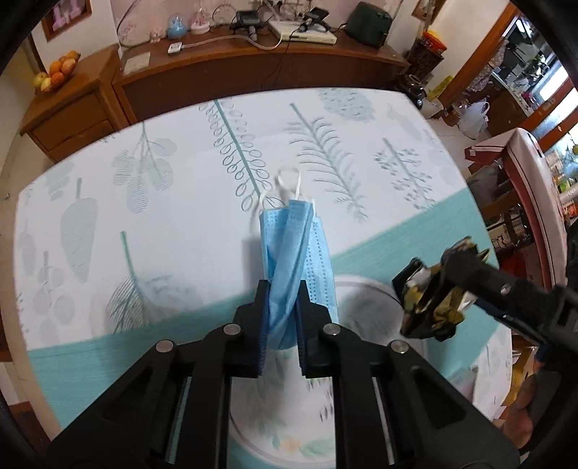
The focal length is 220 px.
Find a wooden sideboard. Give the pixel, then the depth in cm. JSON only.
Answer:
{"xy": [253, 65], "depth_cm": 83.8}

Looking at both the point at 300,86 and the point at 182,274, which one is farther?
the point at 300,86

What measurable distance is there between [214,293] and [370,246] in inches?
5.63

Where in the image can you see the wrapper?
[430,306]

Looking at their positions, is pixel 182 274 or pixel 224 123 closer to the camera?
pixel 182 274

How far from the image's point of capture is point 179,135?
198 mm

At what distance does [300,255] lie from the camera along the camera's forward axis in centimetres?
12.1

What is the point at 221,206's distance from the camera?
0.597 ft

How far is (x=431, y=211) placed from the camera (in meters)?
0.230

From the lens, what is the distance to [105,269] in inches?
5.71

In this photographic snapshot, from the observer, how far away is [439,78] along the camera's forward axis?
4.078ft

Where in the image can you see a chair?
(527, 187)

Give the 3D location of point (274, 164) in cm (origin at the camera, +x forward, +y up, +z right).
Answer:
(20.4, 6.0, -0.9)

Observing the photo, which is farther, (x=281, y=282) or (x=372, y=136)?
(x=372, y=136)

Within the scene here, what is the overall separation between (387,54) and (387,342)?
1690 mm

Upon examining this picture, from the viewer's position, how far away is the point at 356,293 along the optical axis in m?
0.180

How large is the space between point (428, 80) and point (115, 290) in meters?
2.312

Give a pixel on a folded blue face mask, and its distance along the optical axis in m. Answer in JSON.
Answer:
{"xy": [294, 245], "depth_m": 0.124}

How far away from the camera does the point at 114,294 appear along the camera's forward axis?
0.141 metres

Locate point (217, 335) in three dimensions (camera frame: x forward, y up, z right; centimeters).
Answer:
(7.0, -3.8, -2.3)
